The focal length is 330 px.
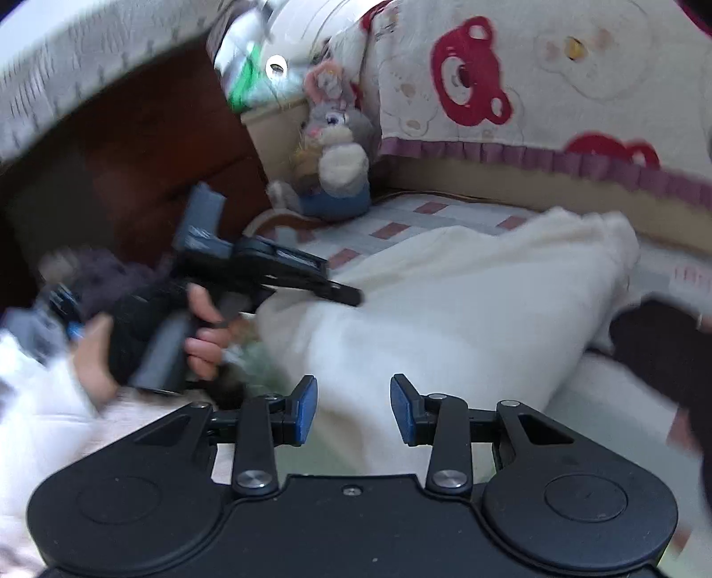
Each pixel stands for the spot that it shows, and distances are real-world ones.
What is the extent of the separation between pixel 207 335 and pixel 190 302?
0.031 metres

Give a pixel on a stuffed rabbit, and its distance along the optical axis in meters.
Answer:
(336, 160), 0.691 meters

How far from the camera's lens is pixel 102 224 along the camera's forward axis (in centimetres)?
55.5

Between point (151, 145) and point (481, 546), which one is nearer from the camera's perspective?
point (481, 546)

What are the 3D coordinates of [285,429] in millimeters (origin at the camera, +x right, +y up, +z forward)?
(-18, -34, 89)

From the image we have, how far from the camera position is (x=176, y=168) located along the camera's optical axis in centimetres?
58.7

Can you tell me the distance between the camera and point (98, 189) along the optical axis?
0.521m

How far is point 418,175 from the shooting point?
2.792ft

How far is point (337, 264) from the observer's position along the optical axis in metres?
0.655

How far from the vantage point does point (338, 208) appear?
803mm

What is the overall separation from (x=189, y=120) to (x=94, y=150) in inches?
8.75

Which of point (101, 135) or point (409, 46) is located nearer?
point (101, 135)

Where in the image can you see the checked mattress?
(400, 226)

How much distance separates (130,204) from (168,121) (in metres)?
0.192

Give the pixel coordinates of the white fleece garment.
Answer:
[445, 311]

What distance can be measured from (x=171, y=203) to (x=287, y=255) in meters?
0.505

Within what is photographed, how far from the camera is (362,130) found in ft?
2.598

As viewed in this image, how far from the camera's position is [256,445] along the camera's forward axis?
0.226 ft

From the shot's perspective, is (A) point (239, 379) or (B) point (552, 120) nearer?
(A) point (239, 379)

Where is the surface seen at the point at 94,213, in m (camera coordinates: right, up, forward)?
(-0.553, 0.211, 0.540)
